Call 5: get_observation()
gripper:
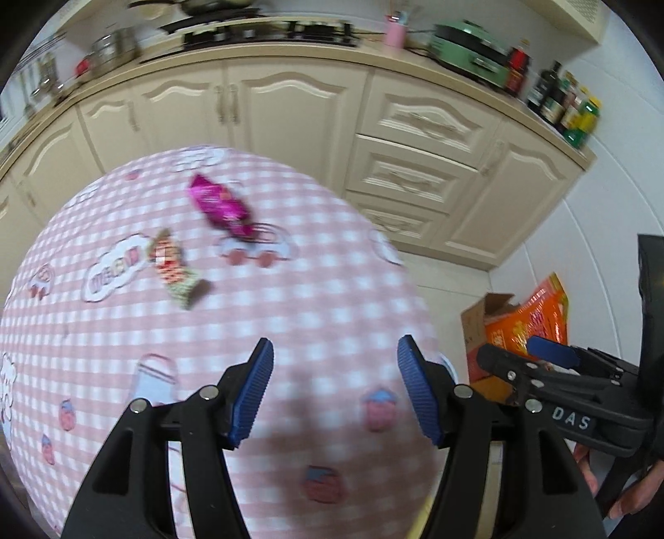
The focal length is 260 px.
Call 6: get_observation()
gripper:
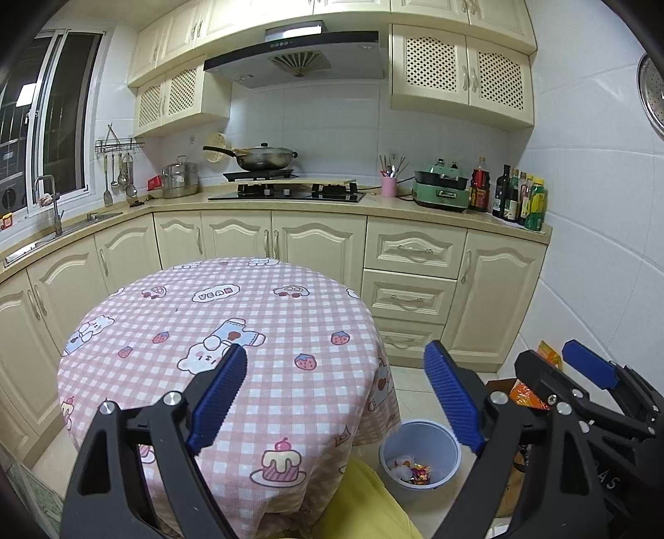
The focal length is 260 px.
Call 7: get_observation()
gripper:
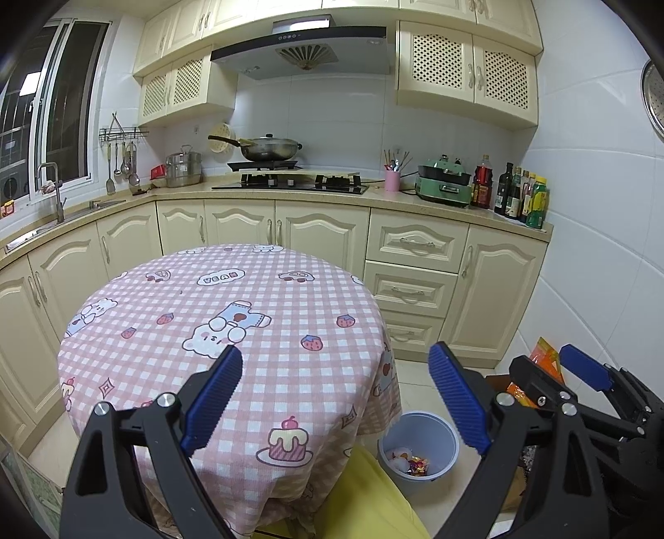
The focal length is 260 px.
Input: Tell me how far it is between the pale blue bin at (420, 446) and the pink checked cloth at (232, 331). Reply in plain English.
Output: Around 0.794 metres, point to point.
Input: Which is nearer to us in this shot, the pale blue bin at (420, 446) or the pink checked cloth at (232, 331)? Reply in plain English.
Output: That would be the pink checked cloth.
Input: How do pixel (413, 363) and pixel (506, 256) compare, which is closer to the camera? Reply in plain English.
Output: Pixel (506, 256) is the nearer one.
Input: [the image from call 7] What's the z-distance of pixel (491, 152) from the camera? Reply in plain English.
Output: Pixel (491, 152) sits about 1.178 metres away.
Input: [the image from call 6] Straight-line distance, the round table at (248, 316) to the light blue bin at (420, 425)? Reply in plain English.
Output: It's about 0.633 metres.
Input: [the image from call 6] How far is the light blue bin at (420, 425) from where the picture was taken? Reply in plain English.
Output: About 0.671 metres.
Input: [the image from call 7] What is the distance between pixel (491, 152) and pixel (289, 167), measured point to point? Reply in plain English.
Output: roughly 1.202 metres
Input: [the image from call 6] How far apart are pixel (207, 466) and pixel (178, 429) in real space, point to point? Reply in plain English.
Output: Straight line: 0.170 metres.
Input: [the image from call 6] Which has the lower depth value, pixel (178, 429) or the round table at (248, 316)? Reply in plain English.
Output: Closer: pixel (178, 429)
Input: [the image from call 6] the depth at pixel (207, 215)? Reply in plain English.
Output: Looks like 1.115 metres.
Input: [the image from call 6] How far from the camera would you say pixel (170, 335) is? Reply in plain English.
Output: Estimated at 0.330 metres.
